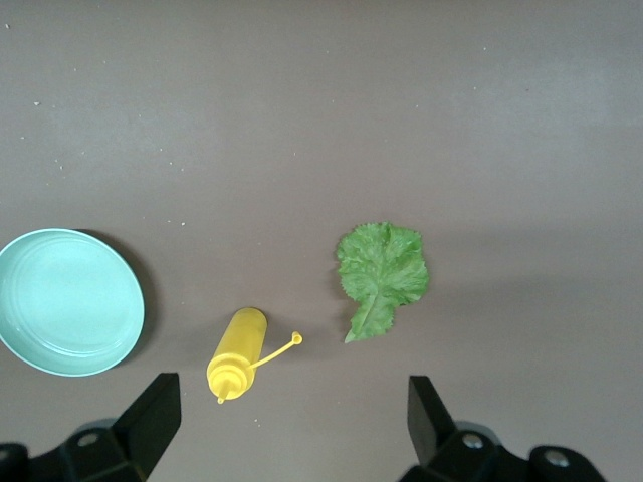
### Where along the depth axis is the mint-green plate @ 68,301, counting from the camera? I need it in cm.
51

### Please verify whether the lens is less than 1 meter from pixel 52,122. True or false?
True

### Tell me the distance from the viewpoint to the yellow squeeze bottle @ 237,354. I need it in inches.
15

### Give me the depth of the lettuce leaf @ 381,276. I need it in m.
0.50

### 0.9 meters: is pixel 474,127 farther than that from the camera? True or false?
False

